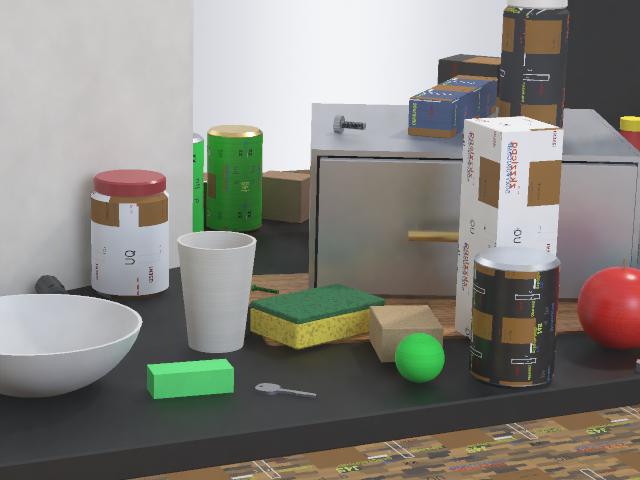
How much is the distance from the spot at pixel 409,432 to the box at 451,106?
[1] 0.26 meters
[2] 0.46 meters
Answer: 2
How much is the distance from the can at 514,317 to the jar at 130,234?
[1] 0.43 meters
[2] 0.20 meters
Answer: 1
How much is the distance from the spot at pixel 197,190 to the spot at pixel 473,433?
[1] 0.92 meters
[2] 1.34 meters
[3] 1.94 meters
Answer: 3
